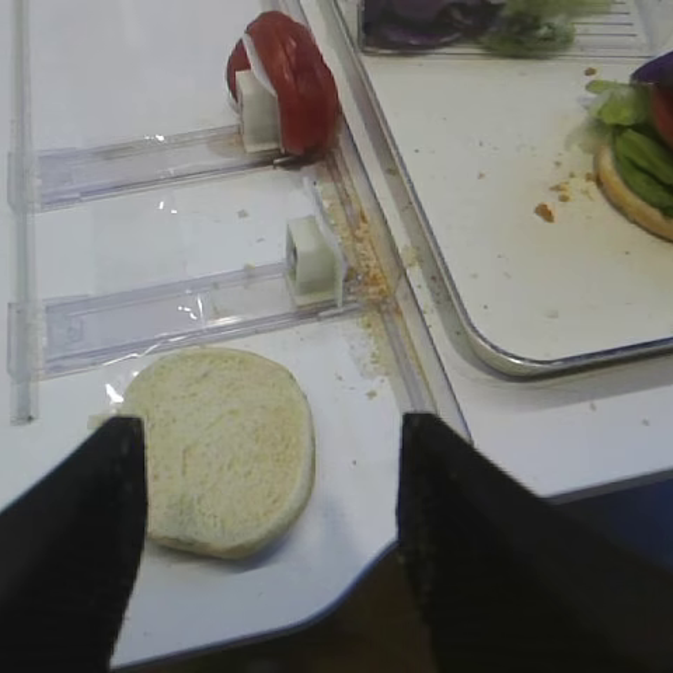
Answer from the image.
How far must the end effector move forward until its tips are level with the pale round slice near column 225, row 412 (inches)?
5.7in

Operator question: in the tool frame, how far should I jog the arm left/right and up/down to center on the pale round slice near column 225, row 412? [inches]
0.7in left and 2.9in down

